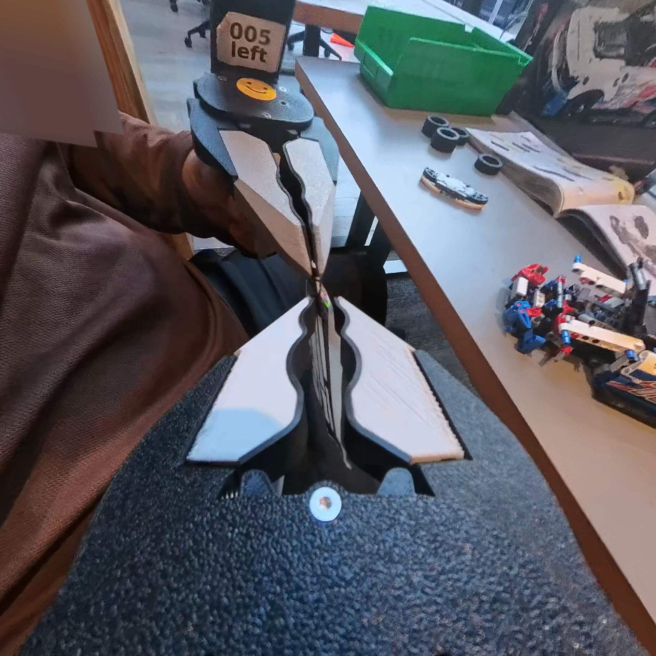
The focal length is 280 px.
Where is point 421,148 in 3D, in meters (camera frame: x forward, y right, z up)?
(0.482, 0.163, 0.315)

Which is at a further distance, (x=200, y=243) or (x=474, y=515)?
(x=200, y=243)

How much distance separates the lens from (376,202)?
0.393m

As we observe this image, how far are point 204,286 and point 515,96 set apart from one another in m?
0.811

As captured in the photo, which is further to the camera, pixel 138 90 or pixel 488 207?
pixel 138 90

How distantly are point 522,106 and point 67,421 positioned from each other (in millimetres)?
975

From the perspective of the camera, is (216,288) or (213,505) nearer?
(213,505)

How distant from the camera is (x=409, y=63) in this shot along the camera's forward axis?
1.615 ft

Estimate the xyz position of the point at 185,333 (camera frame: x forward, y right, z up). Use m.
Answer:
(0.181, -0.094, -0.004)

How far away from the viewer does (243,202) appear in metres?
0.147

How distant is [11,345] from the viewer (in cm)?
11.2

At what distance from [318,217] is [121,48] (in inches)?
33.34

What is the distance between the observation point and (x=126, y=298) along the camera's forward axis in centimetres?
15.8

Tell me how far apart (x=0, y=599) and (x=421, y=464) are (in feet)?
0.510

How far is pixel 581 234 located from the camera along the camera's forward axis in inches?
16.26

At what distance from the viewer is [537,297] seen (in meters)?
0.285

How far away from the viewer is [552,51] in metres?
0.583
